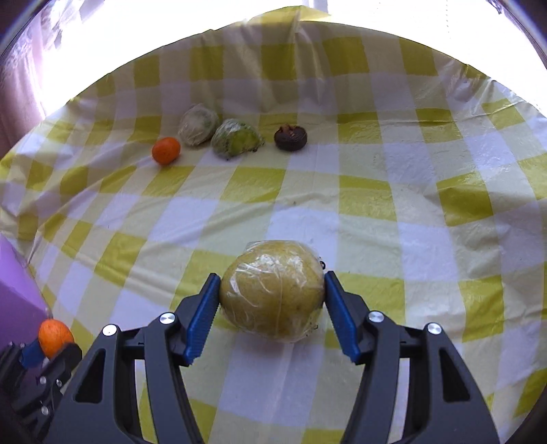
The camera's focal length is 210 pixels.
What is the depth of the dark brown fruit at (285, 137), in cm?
24.7
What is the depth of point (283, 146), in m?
0.24
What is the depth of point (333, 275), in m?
0.11
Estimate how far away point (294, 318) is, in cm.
9.4
